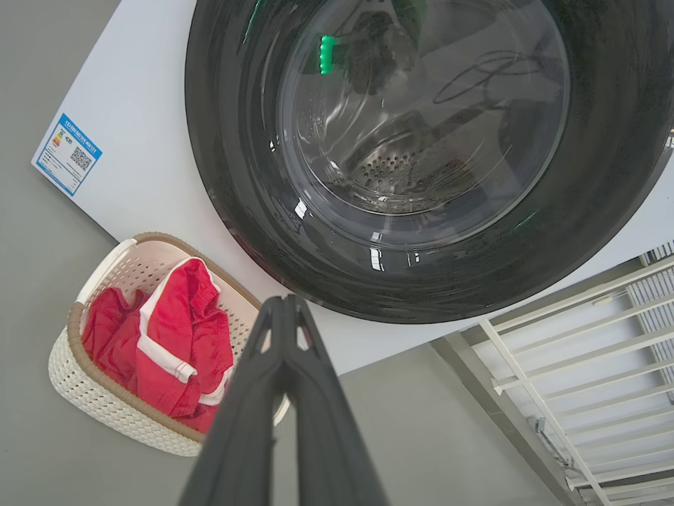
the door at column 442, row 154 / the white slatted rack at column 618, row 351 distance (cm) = 149.0
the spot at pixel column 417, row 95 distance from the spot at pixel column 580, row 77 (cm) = 15.6
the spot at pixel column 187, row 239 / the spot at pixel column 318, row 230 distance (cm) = 21.1
